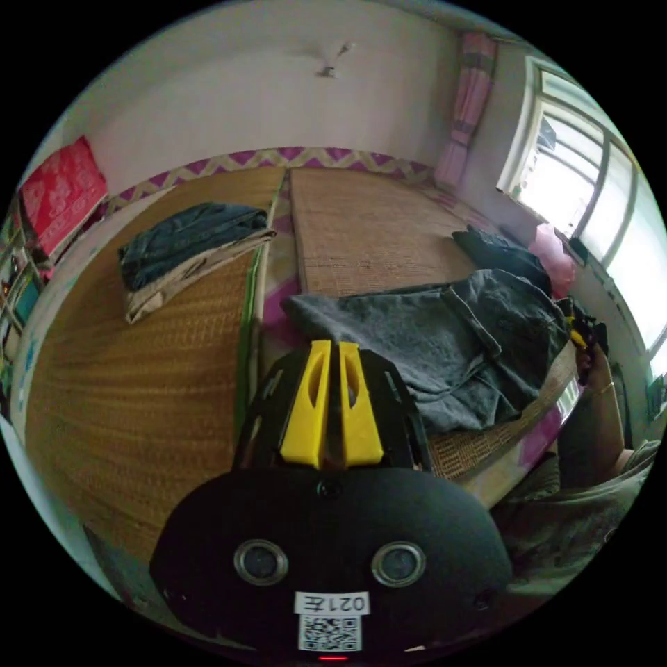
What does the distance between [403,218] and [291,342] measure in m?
0.766

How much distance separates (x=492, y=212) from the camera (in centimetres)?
114.3

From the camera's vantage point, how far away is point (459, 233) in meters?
0.655

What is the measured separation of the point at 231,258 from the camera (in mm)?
410

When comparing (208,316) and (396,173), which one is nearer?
(208,316)

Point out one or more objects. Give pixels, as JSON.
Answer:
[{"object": "mat", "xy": [139, 375]}, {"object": "jeans", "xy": [445, 333]}]

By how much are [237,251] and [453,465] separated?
613 mm

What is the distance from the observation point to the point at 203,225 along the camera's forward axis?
1.258ft

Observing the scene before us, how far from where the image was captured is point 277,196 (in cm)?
75.2

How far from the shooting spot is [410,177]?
151.1 cm

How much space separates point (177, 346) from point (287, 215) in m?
0.603

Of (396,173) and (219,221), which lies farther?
(396,173)

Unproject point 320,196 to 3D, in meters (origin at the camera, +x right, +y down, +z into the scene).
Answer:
(-0.075, -0.667, 0.776)

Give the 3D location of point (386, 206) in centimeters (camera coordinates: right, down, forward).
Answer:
(24.4, -65.4, 81.3)

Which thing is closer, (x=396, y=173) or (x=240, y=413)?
(x=240, y=413)

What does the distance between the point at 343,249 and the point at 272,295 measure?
0.242 m

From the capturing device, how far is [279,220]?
60.0 cm

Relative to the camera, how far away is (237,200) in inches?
26.91
